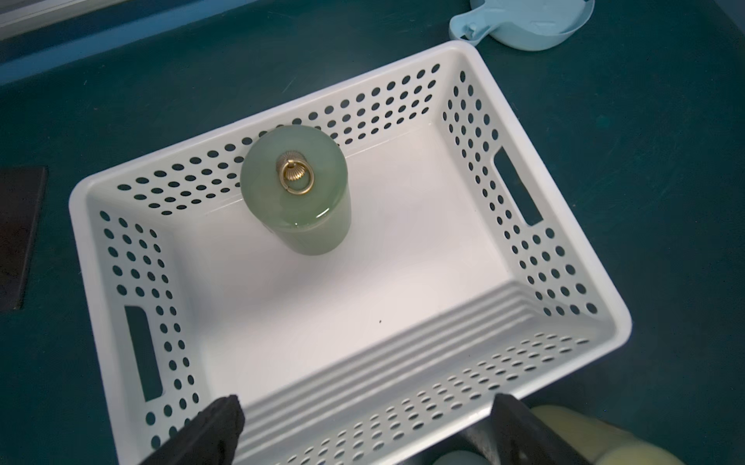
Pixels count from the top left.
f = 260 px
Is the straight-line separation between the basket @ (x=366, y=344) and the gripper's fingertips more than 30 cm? No.
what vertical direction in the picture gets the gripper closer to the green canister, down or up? Up.
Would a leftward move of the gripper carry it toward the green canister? Yes.
